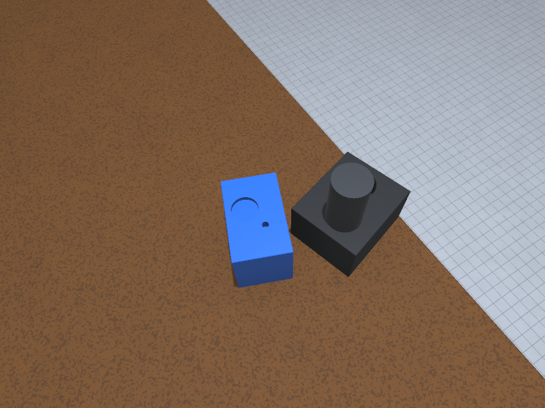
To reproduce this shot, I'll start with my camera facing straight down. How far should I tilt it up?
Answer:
Roughly 31 degrees
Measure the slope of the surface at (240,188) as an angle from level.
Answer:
Roughly 0 degrees
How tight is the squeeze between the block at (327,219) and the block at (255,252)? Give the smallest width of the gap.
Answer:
Roughly 0.9 cm
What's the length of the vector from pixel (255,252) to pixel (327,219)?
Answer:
Roughly 7.9 cm
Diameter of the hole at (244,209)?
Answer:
Roughly 2.8 cm
